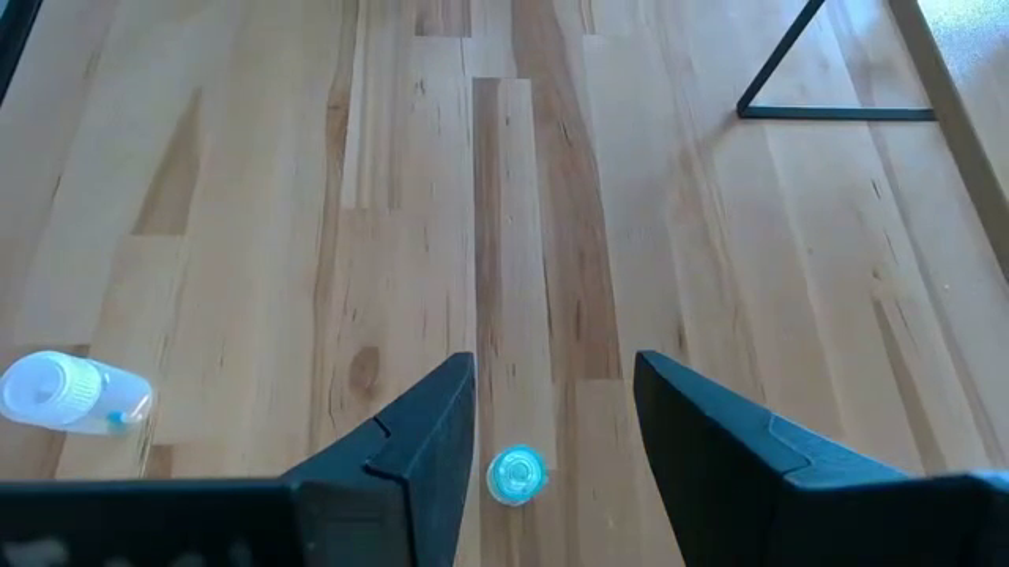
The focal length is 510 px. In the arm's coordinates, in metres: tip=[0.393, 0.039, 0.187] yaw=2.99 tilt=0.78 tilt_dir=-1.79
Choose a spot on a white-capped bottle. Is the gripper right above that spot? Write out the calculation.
White-capped bottle: pixel (71, 394)
Where the gripper would land: (517, 445)
Gap right in the picture ≈ -0.202 m
Gap up in the picture ≈ 0.019 m
Picture right, in the arm's axes = (cos(yaw), sin(yaw)) = (cos(2.99), sin(2.99)) = (-0.989, 0.151)
Picture up, in the arm's axes = (-sin(yaw), cos(yaw)) = (-0.151, -0.989)
Move = gap right · picture right + gap up · picture up = -0.202 · (-0.989, 0.151) + 0.019 · (-0.151, -0.989) = (0.197, -0.049) m
New position = tip + move = (0.393, 0.039) + (0.197, -0.049) = (0.590, -0.010) m
Length of the move = √(0.197² + (-0.049)²) = 0.203 m
Lined up (within 0.02 m)? 0.203 ≥ 0.02, so no
